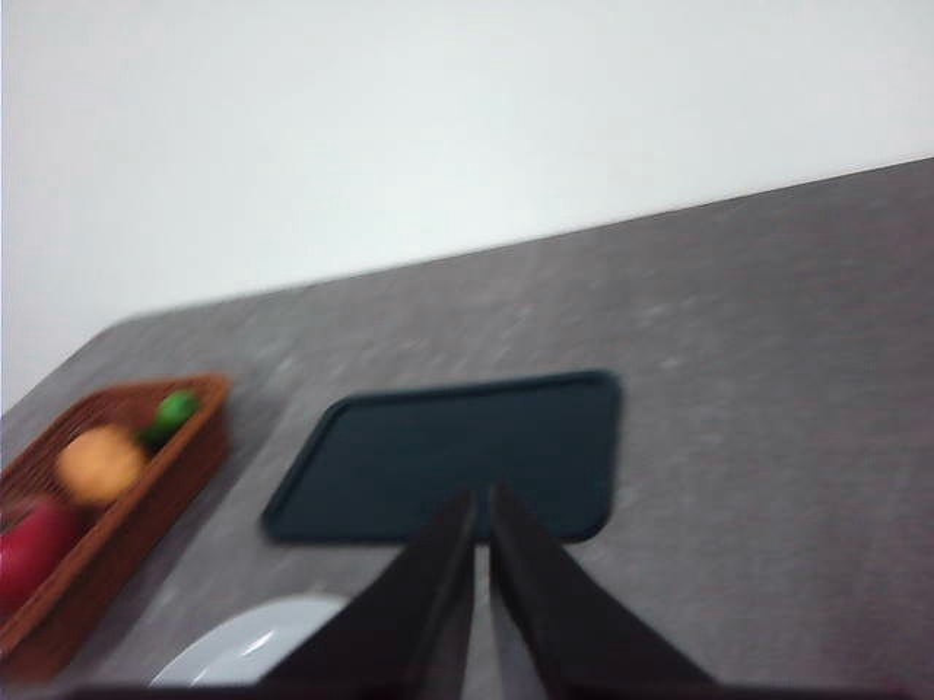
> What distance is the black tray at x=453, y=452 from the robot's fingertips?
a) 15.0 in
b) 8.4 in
a) 15.0 in
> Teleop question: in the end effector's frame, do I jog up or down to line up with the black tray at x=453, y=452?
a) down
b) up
a) down
